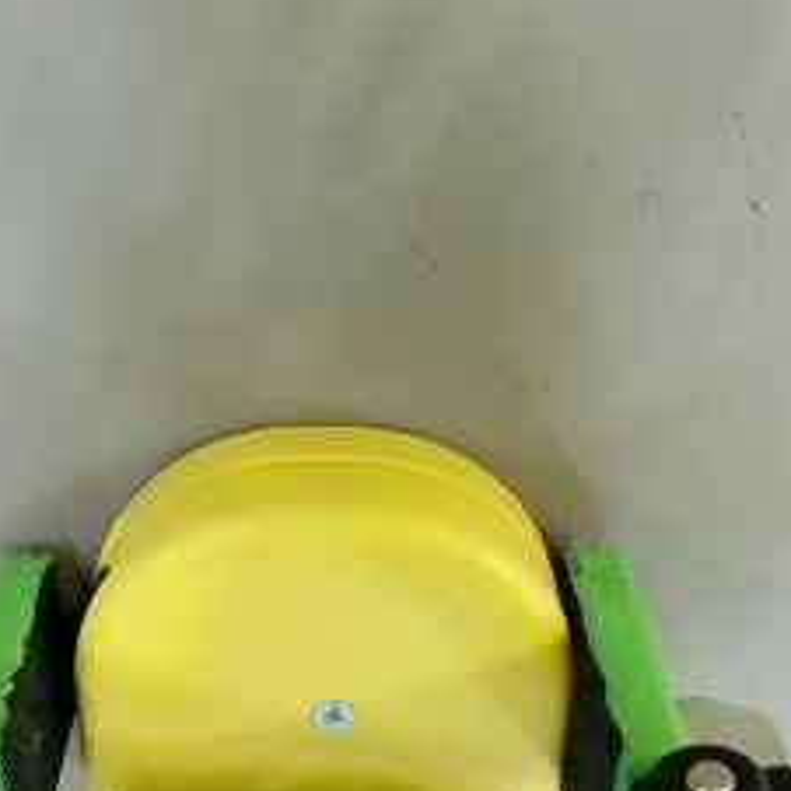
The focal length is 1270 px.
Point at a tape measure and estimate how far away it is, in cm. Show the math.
Pixel: (327, 652)
Edge pixels: (79, 652), (565, 630)
Span in pixels = √((565 - 79)² + (652 - 630)²) = 486 px
Real span ≈ 4.9 cm
Depth = focal length · real span / span in pixels = 1270 · 4.9 / 486 = 12.8 cm
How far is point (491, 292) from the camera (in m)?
0.142
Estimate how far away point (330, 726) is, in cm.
12.3
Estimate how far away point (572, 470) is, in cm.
15.0
